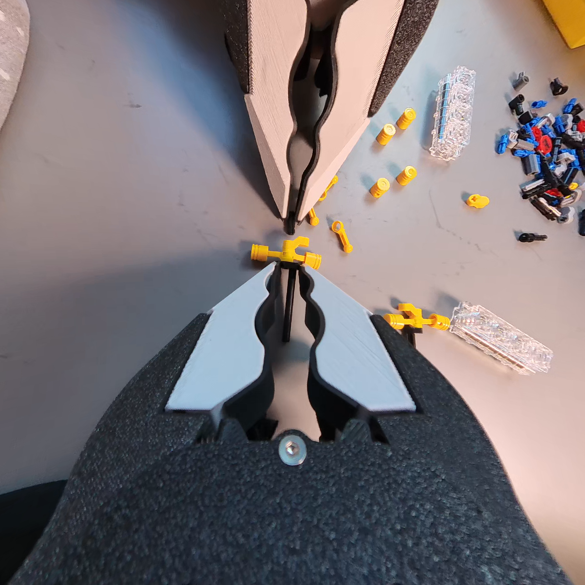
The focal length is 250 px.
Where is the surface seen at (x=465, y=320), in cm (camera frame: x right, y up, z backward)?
(11.6, -1.9, -16.5)

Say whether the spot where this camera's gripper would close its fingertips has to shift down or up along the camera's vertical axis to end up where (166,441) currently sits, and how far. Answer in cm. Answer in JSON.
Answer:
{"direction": "down", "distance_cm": 4.9}

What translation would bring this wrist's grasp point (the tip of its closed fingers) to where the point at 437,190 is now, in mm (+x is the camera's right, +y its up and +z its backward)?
(113, 65, -38)

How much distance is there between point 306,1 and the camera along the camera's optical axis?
0.099 metres

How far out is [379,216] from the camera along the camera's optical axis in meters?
0.177

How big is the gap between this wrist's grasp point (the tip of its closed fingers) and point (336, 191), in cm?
6.7

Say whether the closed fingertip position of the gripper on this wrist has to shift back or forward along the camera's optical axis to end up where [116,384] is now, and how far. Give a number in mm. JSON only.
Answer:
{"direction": "back", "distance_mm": 24}

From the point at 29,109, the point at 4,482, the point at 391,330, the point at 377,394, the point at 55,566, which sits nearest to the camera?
the point at 55,566

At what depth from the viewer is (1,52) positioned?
12.5 cm

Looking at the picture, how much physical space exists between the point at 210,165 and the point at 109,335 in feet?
0.380

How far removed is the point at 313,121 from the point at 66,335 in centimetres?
20.2

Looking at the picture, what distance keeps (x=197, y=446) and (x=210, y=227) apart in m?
0.126

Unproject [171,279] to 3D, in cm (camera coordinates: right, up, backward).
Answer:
(-7.0, 0.7, -14.2)

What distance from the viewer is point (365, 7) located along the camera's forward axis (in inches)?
3.98

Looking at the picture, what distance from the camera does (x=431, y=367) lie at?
0.245ft

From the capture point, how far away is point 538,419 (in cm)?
18.0

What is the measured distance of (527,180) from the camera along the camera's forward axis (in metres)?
0.213

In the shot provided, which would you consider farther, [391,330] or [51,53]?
[51,53]

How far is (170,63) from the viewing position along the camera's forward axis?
0.160 m

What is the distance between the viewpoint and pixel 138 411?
0.206 feet

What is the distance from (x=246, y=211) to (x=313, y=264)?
55mm

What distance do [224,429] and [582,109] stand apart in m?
0.393

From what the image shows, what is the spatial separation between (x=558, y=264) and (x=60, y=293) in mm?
355

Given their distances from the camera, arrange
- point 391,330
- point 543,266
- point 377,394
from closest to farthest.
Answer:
point 377,394, point 391,330, point 543,266

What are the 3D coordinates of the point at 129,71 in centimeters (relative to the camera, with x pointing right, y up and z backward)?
(-10.2, 13.8, -15.3)
